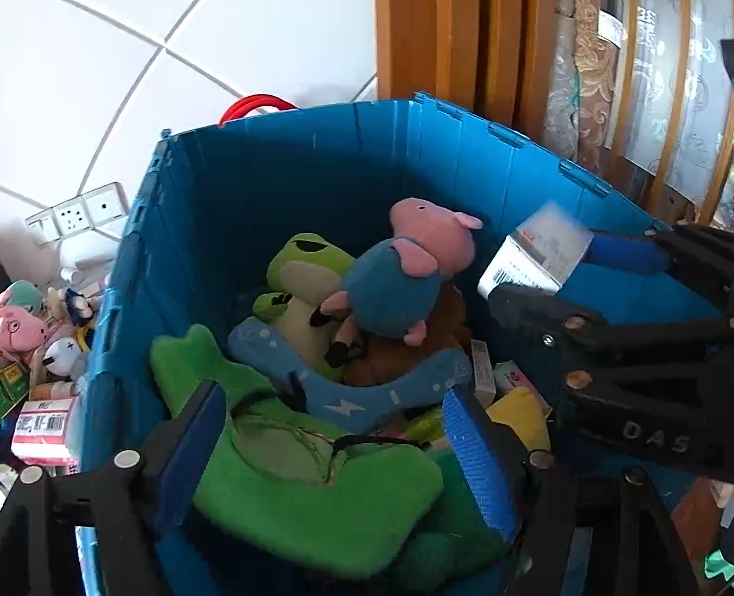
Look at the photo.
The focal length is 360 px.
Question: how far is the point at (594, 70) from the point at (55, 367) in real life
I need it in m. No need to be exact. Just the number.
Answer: 1.43

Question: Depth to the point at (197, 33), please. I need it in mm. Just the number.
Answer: 499

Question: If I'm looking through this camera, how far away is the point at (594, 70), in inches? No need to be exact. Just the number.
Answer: 30

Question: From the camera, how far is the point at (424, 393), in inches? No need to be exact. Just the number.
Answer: 14

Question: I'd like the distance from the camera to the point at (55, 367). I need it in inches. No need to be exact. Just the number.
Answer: 15

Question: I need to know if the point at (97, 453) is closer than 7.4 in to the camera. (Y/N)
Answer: Y

